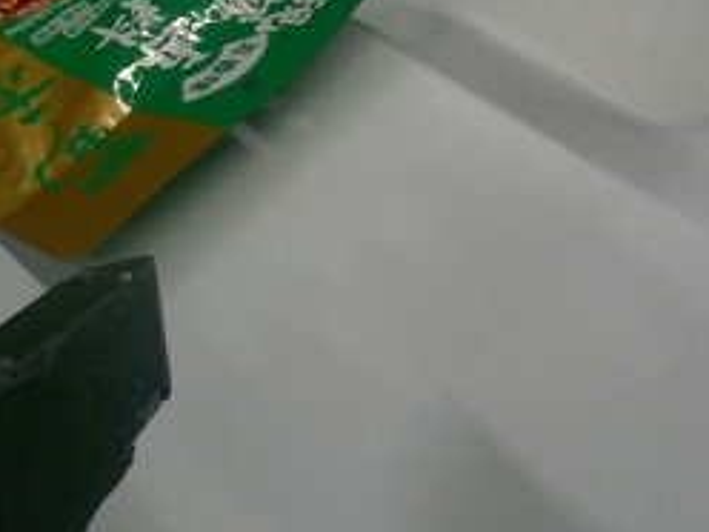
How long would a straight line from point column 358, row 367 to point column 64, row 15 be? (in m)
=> 0.189 m
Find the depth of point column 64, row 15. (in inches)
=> 9.9 in
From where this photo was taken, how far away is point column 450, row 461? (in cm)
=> 15.0 cm
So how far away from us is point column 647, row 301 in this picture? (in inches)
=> 6.7 in
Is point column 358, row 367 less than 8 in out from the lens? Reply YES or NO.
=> YES
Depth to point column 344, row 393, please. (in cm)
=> 16.3 cm
